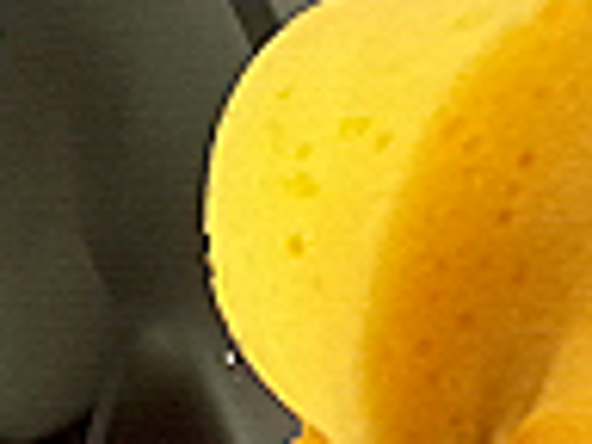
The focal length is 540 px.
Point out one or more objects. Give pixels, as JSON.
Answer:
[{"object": "sponge", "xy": [502, 206]}]

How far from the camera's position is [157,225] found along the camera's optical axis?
262 millimetres

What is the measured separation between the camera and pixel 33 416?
1.102 ft

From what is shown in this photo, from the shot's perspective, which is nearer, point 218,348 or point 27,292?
point 218,348

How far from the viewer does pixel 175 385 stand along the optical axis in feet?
0.840

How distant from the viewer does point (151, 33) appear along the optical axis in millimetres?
245

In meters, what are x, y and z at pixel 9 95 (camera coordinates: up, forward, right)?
(0.079, 0.339, -0.179)

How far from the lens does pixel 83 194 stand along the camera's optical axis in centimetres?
27.7

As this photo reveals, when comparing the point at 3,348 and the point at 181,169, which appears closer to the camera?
the point at 181,169

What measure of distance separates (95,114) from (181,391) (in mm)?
140

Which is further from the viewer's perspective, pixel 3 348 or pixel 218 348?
pixel 3 348

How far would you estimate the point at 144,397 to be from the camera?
249 mm

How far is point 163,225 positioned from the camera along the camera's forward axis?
260 millimetres

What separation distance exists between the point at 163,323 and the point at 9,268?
138 mm

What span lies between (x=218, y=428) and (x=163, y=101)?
0.501ft

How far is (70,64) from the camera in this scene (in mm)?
268

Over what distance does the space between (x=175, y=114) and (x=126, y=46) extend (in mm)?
41

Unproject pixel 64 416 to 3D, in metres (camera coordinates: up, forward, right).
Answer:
(-0.116, 0.329, -0.138)
